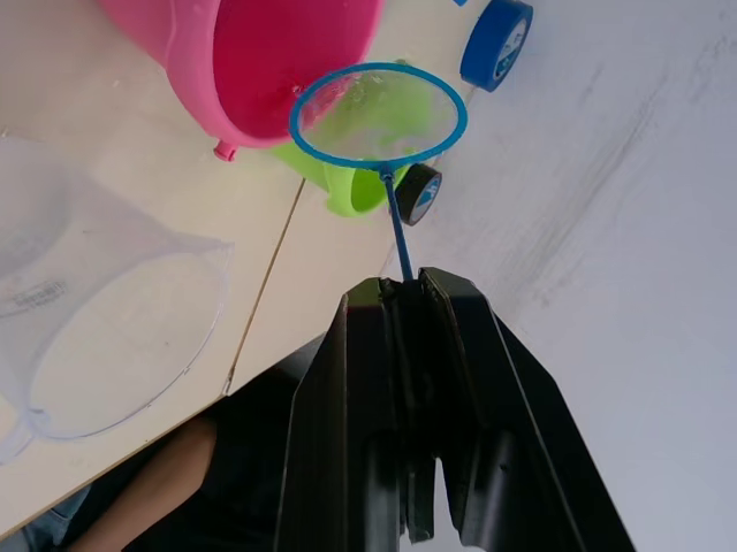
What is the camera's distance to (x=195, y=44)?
0.456 feet

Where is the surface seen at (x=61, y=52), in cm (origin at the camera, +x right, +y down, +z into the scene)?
(-12.4, -8.9, 17.9)

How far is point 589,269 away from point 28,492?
68.1 cm

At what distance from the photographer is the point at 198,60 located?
0.473ft

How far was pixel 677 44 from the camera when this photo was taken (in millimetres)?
549

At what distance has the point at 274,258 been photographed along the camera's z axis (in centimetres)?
42.6

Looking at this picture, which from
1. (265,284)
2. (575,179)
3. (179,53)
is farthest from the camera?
(575,179)

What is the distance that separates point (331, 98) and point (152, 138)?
0.335ft

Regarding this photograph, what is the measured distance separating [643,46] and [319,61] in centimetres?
54.5

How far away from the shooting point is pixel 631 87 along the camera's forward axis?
58.2 centimetres

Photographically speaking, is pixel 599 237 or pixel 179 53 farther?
pixel 599 237

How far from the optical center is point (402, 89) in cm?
20.5

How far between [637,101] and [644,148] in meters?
0.062

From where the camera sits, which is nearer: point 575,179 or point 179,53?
point 179,53

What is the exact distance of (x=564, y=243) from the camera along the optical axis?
0.670 m

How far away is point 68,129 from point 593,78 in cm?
62.2

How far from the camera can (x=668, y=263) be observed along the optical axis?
2.003 feet

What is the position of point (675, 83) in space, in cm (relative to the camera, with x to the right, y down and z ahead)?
(38.7, -23.9, 56.1)

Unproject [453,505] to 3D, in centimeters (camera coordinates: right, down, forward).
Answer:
(1.2, 3.5, 6.6)

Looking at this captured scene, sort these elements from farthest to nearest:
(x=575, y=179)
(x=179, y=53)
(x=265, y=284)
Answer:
(x=575, y=179)
(x=265, y=284)
(x=179, y=53)

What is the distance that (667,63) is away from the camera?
1.835ft

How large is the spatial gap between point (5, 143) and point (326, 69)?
138mm

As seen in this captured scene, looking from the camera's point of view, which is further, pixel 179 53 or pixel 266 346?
pixel 266 346
